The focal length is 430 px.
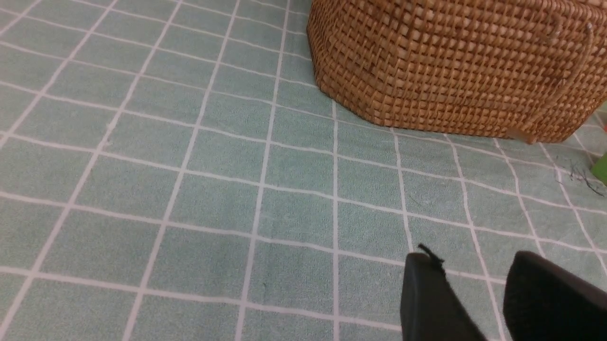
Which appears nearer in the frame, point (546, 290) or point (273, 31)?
point (546, 290)

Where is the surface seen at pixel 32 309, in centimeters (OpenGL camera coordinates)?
(-11.4, -5.5, -17.8)

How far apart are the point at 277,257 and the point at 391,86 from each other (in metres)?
0.154

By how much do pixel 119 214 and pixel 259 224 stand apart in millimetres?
72

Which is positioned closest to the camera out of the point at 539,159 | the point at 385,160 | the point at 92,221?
the point at 92,221

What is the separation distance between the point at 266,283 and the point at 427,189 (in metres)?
0.139

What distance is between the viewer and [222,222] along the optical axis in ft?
0.762

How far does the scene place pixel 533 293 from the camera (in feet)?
0.346

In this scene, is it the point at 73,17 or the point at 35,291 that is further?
the point at 73,17

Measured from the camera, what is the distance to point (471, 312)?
234 millimetres

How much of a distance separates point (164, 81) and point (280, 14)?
16.2cm

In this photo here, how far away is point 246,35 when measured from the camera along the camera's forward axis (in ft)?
1.221

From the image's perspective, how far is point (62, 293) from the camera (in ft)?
0.609

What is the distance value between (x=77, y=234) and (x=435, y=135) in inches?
10.23

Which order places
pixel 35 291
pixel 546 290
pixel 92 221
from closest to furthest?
pixel 546 290, pixel 35 291, pixel 92 221

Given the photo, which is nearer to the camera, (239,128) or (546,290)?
(546,290)

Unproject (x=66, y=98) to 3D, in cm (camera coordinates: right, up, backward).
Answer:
(-14.8, 4.8, -26.5)

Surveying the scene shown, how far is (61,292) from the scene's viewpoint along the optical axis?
18.6 centimetres

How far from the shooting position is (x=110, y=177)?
233 mm

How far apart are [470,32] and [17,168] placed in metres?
0.279

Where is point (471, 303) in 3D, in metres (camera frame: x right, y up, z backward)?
(0.091, -0.071, -0.239)

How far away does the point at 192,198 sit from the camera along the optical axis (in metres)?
0.238

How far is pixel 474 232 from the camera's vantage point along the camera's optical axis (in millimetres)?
277
